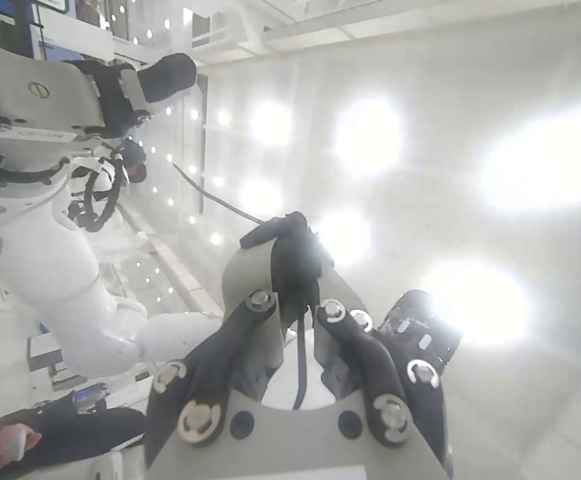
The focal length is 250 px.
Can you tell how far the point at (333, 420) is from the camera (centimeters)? Roughly 6 cm from the viewpoint.
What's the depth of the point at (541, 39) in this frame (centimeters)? 300 cm, roughly.
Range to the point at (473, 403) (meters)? Its depth is about 3.66 m.
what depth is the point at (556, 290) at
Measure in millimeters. Roughly 3125 mm.
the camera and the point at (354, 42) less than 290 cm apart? no
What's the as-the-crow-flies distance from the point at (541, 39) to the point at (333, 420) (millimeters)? That's roughly 4956 mm.
